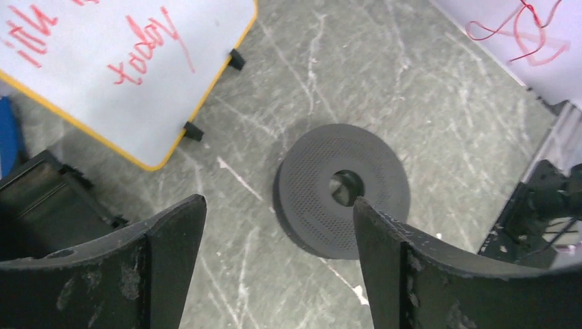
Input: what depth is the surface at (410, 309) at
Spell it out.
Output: Eight centimetres
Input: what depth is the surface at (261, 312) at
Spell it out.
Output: Forty-two centimetres
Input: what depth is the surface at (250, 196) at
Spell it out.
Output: Forty-six centimetres
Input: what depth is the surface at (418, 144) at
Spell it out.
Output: Fifty-six centimetres
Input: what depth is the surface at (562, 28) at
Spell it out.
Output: Fifty-nine centimetres
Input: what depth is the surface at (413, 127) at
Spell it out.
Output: Fifty-six centimetres
